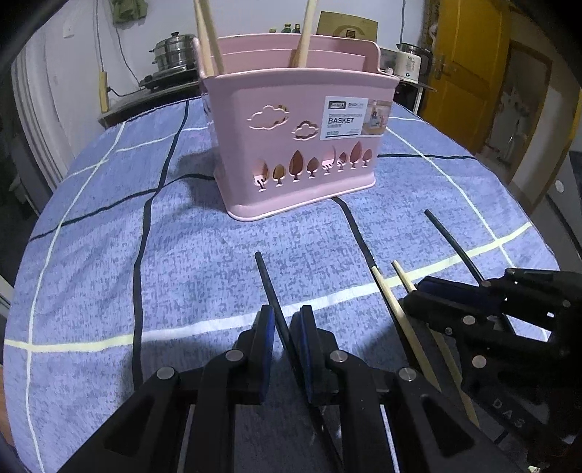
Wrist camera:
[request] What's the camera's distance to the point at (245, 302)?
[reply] 12.8 cm
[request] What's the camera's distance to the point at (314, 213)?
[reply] 17.5 cm
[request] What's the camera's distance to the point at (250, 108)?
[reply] 11.3 cm
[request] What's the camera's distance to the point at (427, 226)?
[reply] 17.2 cm
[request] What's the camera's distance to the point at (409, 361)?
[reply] 10.3 cm
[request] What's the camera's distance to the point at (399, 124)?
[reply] 34.5 cm
